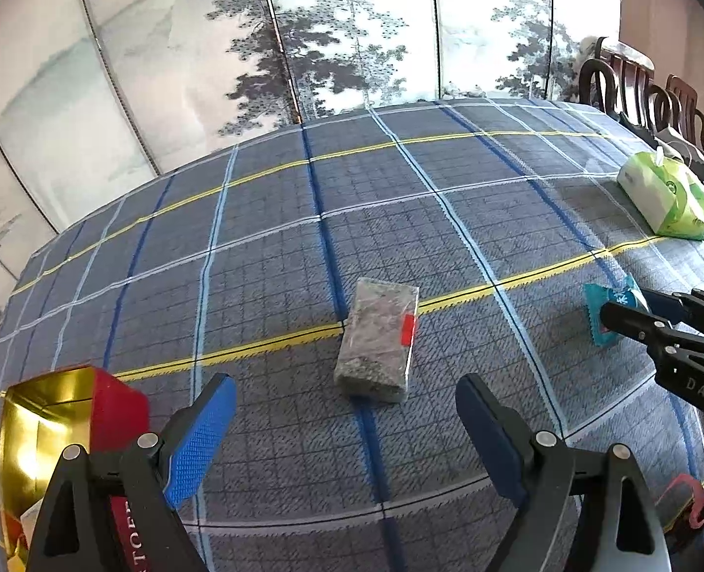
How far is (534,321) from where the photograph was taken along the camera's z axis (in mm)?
166

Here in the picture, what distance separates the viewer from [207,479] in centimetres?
13.2

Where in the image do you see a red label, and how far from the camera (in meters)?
(408, 330), 0.148 meters

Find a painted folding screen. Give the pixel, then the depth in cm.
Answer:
(299, 57), 64.1 cm

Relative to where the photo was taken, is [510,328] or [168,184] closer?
[510,328]

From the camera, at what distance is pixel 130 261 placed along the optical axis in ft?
0.868

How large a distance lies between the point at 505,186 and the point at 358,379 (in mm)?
229

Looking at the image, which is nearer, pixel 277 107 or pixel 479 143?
pixel 479 143

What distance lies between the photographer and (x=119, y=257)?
10.77 inches

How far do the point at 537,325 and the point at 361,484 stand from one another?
138mm

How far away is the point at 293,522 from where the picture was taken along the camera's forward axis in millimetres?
115

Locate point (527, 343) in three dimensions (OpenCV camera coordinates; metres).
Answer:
(0.106, 0.034, 0.159)

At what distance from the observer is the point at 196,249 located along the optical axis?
25.4 centimetres

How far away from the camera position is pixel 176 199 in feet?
1.069

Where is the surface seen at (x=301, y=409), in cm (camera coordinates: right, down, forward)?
(-2.7, 6.7, 15.4)

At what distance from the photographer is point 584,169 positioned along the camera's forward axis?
0.266m

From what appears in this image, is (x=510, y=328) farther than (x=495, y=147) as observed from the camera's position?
No

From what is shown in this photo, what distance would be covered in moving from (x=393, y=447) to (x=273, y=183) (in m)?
0.272

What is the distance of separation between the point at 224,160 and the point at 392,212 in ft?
0.886
